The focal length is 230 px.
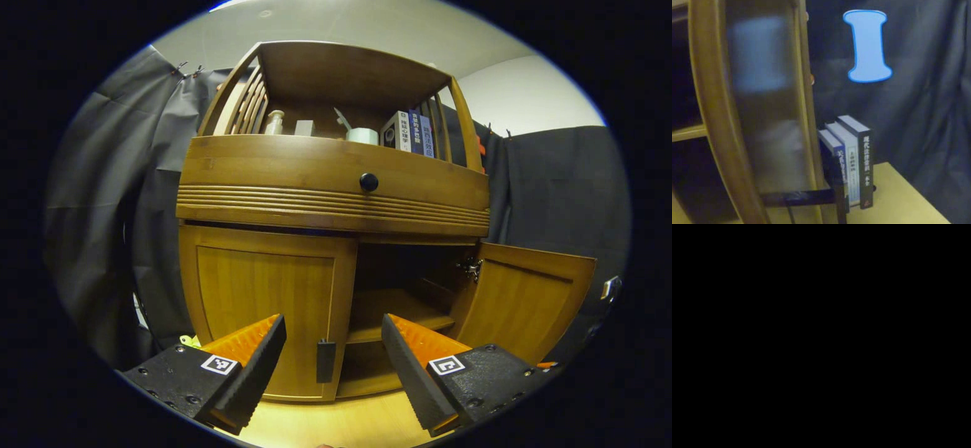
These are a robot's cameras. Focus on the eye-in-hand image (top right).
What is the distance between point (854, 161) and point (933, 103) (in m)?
0.52

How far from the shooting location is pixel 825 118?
2.543 ft

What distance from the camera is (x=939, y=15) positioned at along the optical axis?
2.445ft

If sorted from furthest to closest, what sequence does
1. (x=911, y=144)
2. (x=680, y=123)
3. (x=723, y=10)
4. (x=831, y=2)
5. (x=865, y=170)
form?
(x=911, y=144) → (x=831, y=2) → (x=865, y=170) → (x=680, y=123) → (x=723, y=10)

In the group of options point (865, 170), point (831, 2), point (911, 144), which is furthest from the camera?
point (911, 144)

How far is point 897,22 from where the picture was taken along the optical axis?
2.485 ft

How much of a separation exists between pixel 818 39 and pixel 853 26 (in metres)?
0.13

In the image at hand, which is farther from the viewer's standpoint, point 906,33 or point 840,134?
point 906,33

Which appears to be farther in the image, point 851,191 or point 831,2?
point 831,2

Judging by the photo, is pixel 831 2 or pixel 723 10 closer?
pixel 723 10

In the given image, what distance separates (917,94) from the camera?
79.8 centimetres

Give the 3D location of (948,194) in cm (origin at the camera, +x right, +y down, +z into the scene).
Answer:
(61.5, 44.5, 90.3)

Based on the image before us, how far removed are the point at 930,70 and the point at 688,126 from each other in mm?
815

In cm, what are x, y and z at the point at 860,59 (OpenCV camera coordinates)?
(13.0, -20.8, 75.1)

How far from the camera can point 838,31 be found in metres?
0.72

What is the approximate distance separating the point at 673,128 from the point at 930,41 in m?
0.87

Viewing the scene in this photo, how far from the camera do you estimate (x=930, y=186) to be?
92.6cm

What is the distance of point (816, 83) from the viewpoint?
744 millimetres

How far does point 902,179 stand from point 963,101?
1.537ft

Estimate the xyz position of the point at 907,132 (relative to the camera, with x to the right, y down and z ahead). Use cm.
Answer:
(34.1, 8.9, 85.0)

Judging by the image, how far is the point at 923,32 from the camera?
76.6cm

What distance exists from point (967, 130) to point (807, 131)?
78.4cm

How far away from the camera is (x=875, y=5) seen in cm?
72.8
